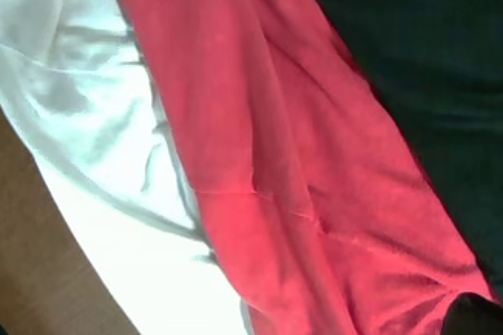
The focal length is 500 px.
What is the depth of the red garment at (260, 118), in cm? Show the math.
Real span ≈ 8.5 cm
Endpoints: (181, 158), (355, 71)
Span in the image = √((355 - 181)² + (158 - 71)²) = 195 px
Distance = focal length · real span / span in the image = 500 · 8.5 / 195 = 21.8 cm
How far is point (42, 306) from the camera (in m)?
0.264
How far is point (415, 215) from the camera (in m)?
0.219
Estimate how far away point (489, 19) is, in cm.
20.0
